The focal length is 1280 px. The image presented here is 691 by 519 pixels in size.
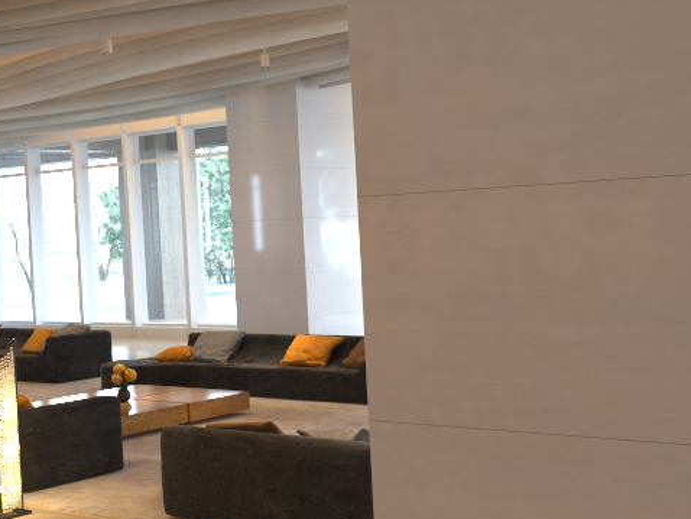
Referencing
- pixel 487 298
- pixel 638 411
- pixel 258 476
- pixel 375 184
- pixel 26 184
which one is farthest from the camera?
pixel 26 184

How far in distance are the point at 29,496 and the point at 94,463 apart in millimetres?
658

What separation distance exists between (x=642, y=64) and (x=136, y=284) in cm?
1932

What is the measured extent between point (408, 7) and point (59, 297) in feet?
68.1

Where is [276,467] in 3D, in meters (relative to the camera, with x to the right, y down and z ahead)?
(-0.39, 1.19, 7.35)

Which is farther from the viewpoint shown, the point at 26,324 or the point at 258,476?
the point at 26,324

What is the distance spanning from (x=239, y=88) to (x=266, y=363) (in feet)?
12.7

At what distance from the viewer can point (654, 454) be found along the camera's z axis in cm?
305

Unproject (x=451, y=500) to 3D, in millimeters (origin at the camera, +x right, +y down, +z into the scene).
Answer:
(282, 642, 3431)

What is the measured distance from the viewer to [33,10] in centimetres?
994

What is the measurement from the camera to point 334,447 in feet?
23.3

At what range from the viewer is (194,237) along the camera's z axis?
21.0m

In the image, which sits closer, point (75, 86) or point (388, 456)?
point (388, 456)

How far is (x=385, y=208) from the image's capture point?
3517mm

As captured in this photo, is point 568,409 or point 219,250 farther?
point 219,250

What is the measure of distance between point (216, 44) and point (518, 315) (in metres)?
9.60

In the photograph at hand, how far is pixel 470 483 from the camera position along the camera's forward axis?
3.39 metres

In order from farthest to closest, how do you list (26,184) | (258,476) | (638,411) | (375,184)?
(26,184) > (258,476) > (375,184) > (638,411)

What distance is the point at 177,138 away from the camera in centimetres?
2121

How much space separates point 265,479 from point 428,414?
4.10 metres

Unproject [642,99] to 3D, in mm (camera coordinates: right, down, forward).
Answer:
(697, -377, 3015)

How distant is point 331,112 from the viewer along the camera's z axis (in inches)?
648

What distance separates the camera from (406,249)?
11.4 feet
